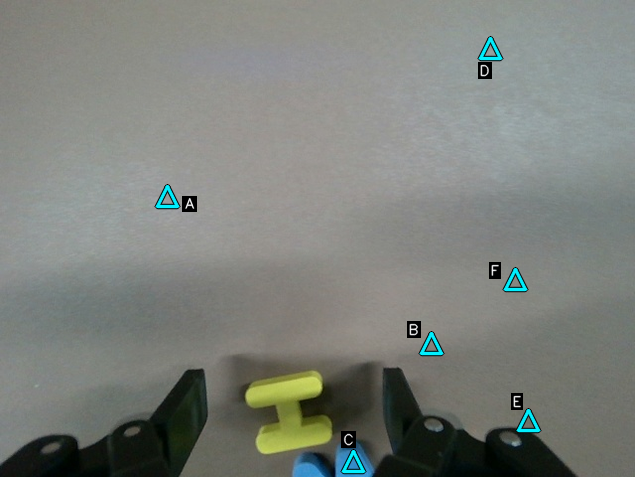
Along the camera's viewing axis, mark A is 0.162 metres out.
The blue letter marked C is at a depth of 0.159 metres.
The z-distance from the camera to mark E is 0.164 metres.
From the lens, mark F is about 0.160 metres away.
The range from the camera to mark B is 0.163 metres.
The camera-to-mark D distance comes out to 0.155 metres.
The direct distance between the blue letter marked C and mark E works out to 0.077 metres.
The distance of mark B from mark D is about 0.124 metres.
